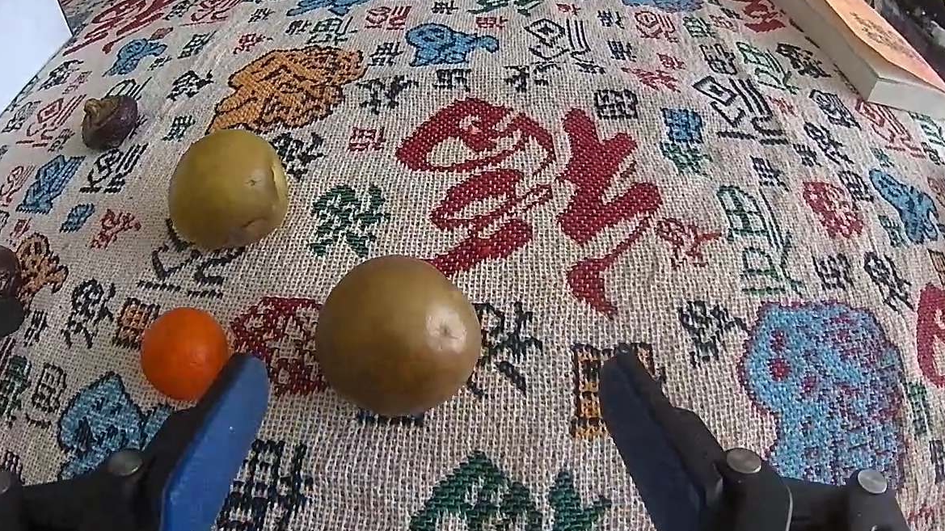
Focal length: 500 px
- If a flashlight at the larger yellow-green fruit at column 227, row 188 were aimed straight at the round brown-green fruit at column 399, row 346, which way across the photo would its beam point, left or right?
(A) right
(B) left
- (A) right
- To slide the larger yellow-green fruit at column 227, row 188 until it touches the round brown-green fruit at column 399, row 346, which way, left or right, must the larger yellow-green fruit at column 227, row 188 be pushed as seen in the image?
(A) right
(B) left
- (A) right
